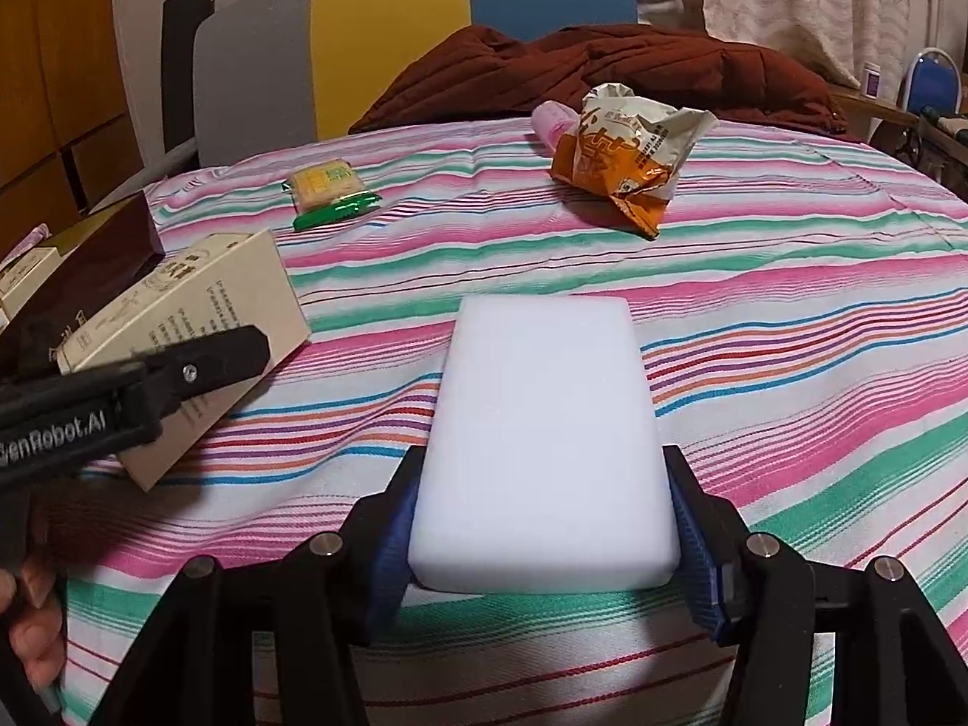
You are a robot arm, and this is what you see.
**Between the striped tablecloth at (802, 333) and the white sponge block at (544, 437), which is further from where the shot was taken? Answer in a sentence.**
In this photo, of the white sponge block at (544, 437) and the striped tablecloth at (802, 333), the more distant one is the striped tablecloth.

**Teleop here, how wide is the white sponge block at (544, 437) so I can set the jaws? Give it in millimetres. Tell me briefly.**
The white sponge block at (544, 437) measures 58 mm across.

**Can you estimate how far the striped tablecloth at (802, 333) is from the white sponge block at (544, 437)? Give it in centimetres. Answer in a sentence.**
The 3D distance between the white sponge block at (544, 437) and the striped tablecloth at (802, 333) comes to 12.8 cm.

